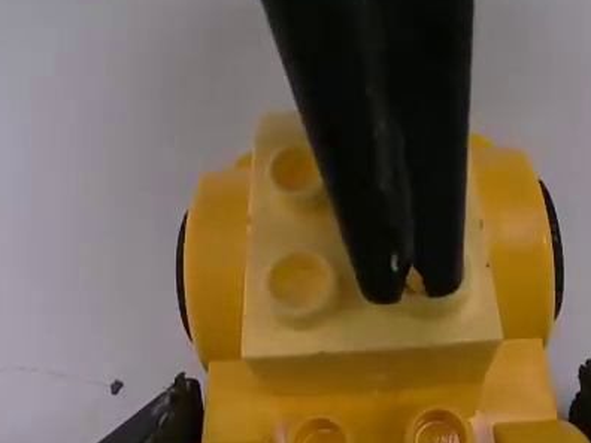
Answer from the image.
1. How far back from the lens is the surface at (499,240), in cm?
8.4 centimetres.
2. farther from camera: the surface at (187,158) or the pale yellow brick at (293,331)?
Probably the surface at (187,158).
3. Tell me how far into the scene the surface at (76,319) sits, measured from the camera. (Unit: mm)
124 millimetres or so.
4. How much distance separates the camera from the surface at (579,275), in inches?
Roughly 4.3 inches from the viewpoint.
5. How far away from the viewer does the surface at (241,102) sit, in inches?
Roughly 5.8 inches.
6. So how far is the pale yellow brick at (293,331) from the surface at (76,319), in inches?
~2.6 inches
